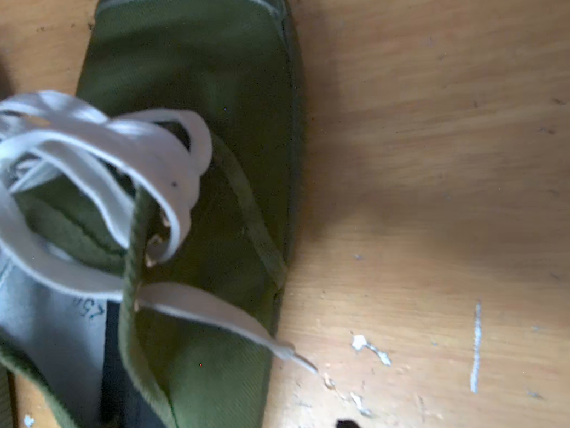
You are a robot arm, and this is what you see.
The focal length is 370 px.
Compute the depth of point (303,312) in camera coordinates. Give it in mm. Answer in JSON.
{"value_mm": 167}
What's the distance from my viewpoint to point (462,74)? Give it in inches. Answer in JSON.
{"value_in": 6.1}
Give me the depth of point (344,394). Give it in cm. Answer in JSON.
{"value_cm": 16.2}
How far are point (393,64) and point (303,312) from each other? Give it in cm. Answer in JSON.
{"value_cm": 10.1}
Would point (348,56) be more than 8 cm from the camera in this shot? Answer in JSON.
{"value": true}
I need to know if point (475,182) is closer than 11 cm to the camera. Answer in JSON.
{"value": false}
